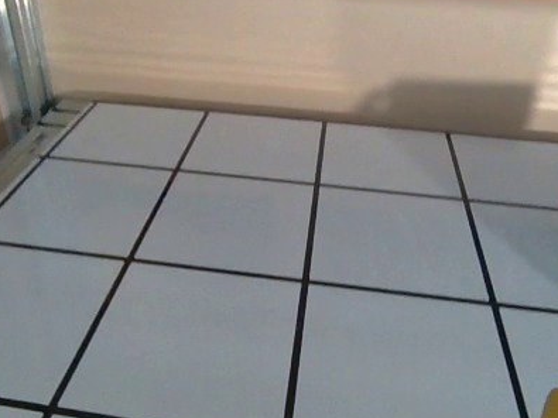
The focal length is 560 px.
Am I right that the spot at pixel (110, 187) is closer to the camera than the spot at pixel (370, 68), or not? Answer: yes
Give the depth of the spot at pixel (290, 79) relative to the camera. (Unit: cm) Answer: The depth is 49.1 centimeters.
Please report the distance between the lens and the spot at pixel (112, 209). (Unit: cm) Answer: It's about 35.2 centimeters away.
Tell which is farther away: the spot at pixel (215, 232) or the spot at pixel (490, 61). Answer: I think the spot at pixel (490, 61).
how far away is the spot at pixel (212, 75) from the camera in this shot
(Unit: cm) Answer: 49.7 centimeters.
